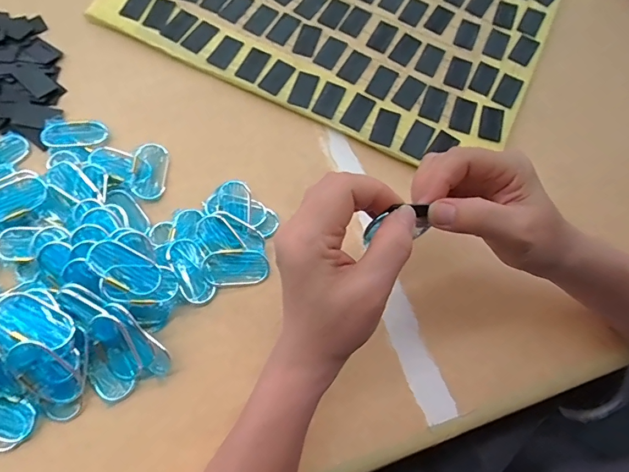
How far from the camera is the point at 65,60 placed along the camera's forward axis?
460mm

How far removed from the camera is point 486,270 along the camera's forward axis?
401 mm

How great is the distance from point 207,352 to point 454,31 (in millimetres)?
446

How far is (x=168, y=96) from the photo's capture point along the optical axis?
0.450m

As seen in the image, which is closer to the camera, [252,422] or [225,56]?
[252,422]

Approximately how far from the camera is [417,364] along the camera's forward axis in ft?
1.199

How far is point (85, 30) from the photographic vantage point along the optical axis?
0.475 metres

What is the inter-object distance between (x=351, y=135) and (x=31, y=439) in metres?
0.379

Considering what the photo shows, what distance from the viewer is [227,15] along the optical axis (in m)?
0.491

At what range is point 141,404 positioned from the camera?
34.0cm

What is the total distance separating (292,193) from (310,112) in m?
0.089

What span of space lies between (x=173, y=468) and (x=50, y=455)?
9.3 centimetres

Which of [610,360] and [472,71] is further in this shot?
[472,71]

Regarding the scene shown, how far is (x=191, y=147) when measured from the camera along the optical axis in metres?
0.434

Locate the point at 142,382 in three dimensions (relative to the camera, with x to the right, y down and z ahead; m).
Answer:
(-0.138, 0.118, 0.345)

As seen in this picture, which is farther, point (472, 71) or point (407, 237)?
point (472, 71)

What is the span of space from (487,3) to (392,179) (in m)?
0.285

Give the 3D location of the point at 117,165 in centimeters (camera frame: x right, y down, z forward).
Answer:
(-18.7, -6.7, 40.7)

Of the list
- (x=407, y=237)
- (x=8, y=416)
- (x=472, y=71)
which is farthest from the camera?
(x=472, y=71)

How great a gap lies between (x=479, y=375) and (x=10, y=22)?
1.971 feet

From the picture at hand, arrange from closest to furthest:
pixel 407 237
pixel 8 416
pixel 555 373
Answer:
pixel 407 237, pixel 8 416, pixel 555 373

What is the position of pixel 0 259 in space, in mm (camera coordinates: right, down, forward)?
(-272, 21, 371)

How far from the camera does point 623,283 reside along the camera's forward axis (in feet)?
1.055
